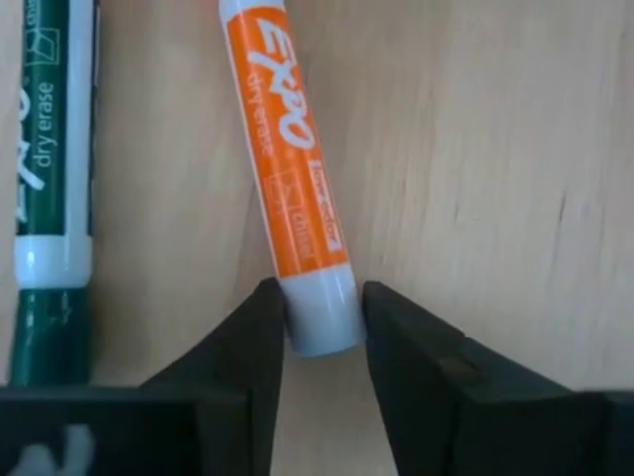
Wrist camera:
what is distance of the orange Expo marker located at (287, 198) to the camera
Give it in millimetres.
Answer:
99 millimetres, roughly.
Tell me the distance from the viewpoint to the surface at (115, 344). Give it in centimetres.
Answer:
That's 10.4 centimetres.
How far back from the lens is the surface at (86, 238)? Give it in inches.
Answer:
I'd estimate 3.8 inches.
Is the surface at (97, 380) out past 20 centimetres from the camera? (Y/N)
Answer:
N
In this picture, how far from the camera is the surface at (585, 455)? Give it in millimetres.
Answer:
41 millimetres.
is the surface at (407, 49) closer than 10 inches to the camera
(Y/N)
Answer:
Y
